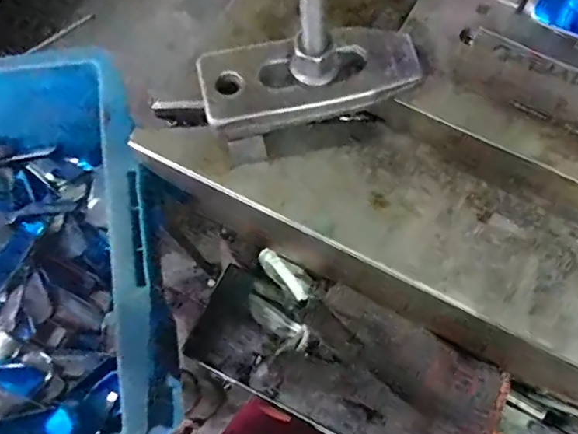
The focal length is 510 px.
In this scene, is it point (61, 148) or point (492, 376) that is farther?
point (61, 148)

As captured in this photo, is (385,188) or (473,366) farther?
(473,366)

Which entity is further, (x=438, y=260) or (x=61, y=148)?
(x=61, y=148)

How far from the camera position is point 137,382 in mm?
397

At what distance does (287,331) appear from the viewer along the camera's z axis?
470 millimetres

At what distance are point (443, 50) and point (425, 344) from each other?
251mm

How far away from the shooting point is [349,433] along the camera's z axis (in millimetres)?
463

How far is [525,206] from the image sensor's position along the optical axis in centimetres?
37.2

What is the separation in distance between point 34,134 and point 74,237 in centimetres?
11.6

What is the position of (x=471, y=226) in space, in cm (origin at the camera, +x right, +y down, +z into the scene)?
(13.7, 0.7, 37.0)

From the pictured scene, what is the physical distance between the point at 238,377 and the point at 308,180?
0.697 feet

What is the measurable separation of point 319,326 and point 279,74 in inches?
8.81

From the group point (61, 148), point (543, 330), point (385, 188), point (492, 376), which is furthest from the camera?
point (61, 148)

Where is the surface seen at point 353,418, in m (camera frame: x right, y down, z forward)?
(0.062, 0.189, 0.464)

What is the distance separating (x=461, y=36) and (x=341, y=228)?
178mm

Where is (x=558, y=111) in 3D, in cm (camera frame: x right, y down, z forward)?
(19.3, -7.5, 35.3)

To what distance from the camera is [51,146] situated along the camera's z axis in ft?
1.93

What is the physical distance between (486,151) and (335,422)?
0.921 ft

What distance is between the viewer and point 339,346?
18.08 inches

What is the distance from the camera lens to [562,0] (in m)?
0.34

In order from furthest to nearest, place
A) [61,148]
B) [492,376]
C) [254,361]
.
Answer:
[61,148] > [254,361] > [492,376]

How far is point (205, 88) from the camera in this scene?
36.4 centimetres

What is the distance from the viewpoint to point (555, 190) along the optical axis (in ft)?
1.22
